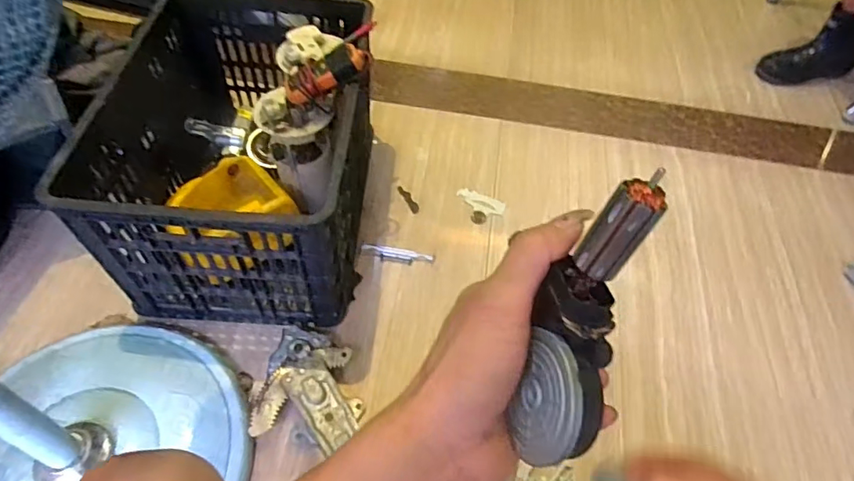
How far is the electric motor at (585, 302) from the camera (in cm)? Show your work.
Edges: (625, 179), (538, 468)
Actual size ≈ 13.6 cm
Size in the image = √((625 − 538)² + (468 − 179)²) = 302 px
Focal length ≈ 520 px
Depth = focal length × actual size ÷ size in the image = 520 × 13.6 ÷ 302 = 23.4 cm
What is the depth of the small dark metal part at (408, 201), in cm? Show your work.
Edges: (399, 185), (418, 213)
Actual size ≈ 6.4 cm
Size in the image = √((418 − 399)² + (213 − 185)²) = 34 px
Depth = focal length × actual size ÷ size in the image = 520 × 6.4 ÷ 34 = 97.9 cm
